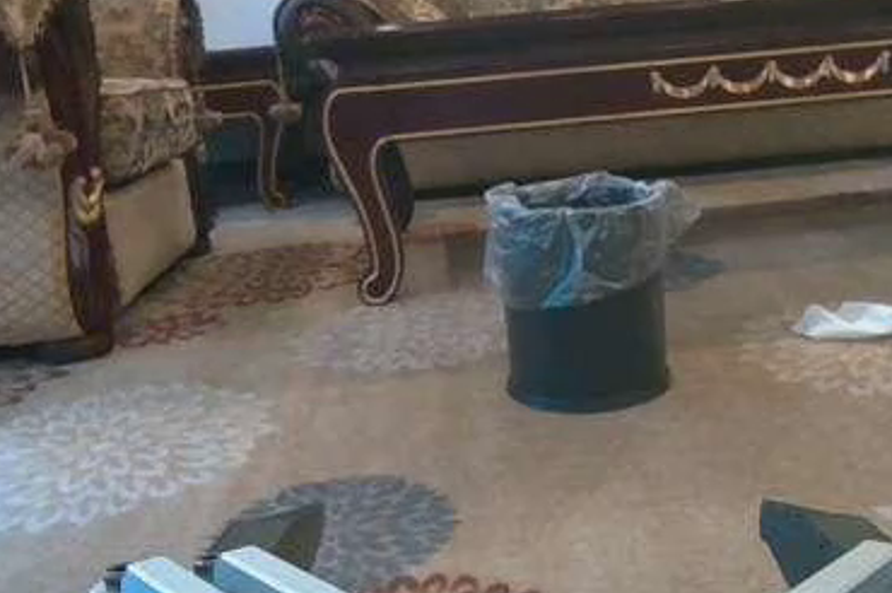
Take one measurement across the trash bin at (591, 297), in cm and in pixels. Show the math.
Physical size ~ 33.8 cm
Opposite edges: (591, 174), (591, 411)
Size in the image = 411 - 174 = 237 px
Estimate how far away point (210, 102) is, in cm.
295.7
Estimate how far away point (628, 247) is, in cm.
117.9
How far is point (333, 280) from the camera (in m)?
2.06
